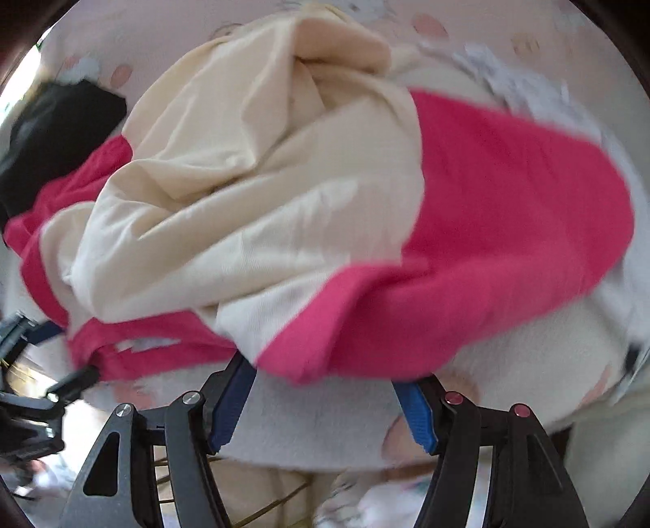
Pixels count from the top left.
### How far away from the viewer does the point at (162, 388) sit, in cm? A rough figure will do. Digits only.
12

### farther from camera: the point at (446, 109) than the point at (180, 356)? (Y/N)
Y

### For the log: distance between the point at (267, 457) and the point at (310, 99), in cm? A rough figure will do. Digits only.
22

### Which is at less depth: the point at (498, 362) or the point at (310, 99)?
point at (498, 362)

